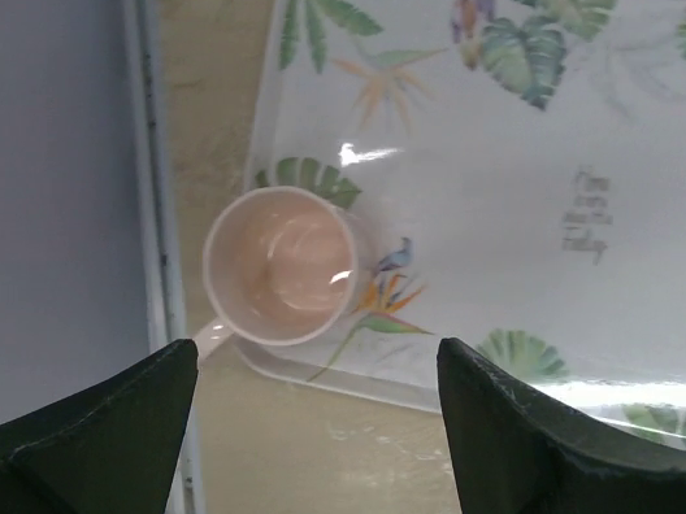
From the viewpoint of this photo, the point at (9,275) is 29.9 centimeters away.
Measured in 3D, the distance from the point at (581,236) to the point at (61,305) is 35.1 centimeters.
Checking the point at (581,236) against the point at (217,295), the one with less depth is the point at (217,295).
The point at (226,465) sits 38.0 centimeters from the camera.
